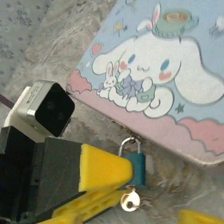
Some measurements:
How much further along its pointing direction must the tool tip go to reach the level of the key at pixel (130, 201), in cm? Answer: 6.1 centimetres
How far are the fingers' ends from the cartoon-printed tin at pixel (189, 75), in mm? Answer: 87 millimetres
